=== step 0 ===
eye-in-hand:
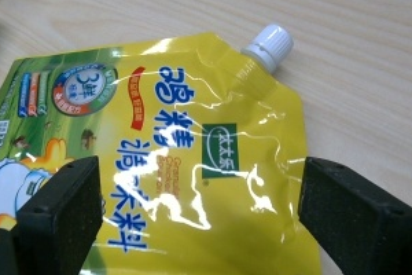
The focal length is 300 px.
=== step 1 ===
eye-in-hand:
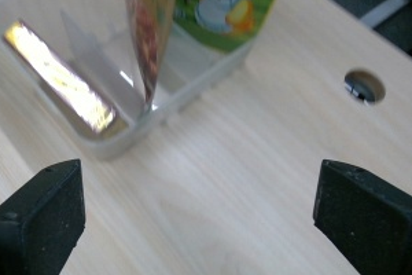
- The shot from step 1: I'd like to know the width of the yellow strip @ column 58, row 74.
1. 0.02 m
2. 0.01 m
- 1. 0.02 m
